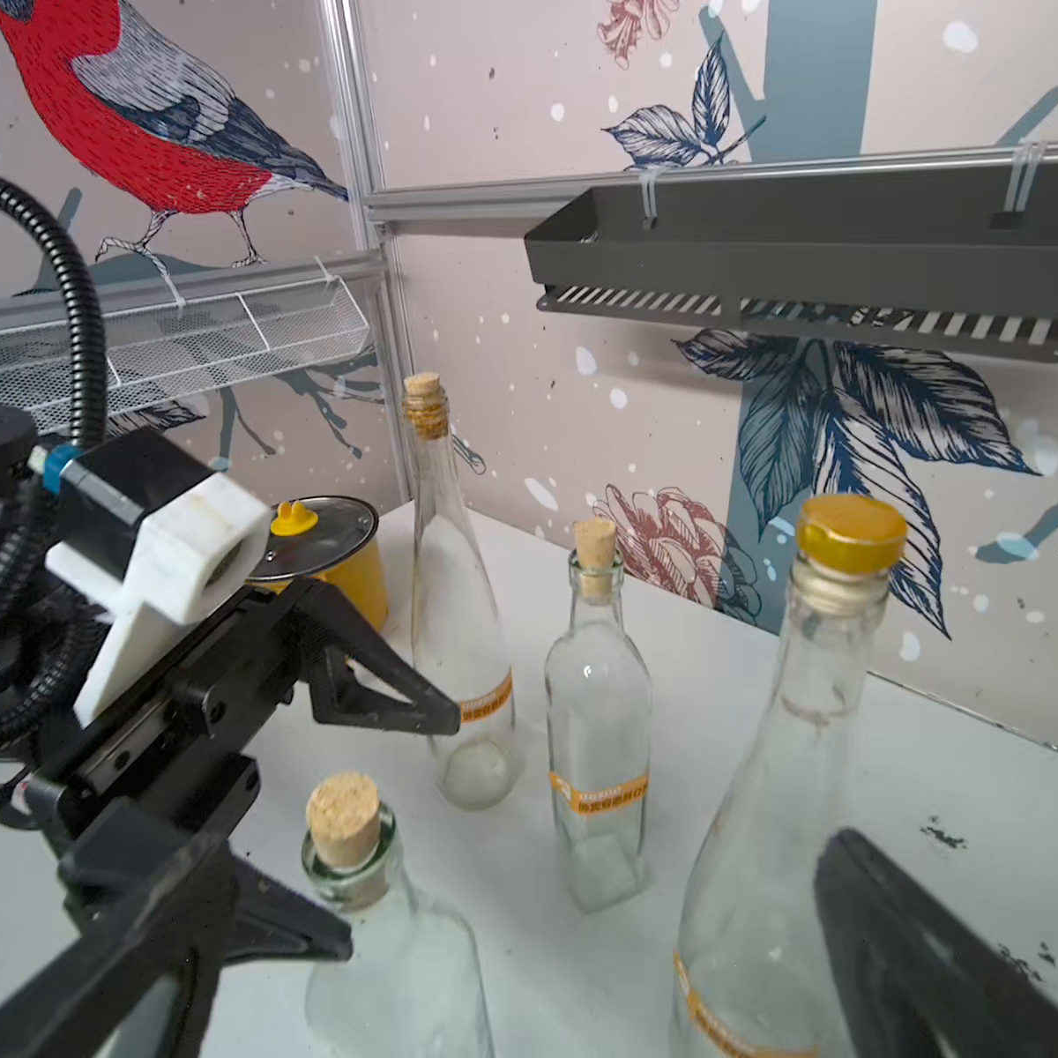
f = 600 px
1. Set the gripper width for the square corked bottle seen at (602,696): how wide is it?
6.2 centimeters
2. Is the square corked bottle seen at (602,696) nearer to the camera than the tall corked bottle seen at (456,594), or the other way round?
the square corked bottle
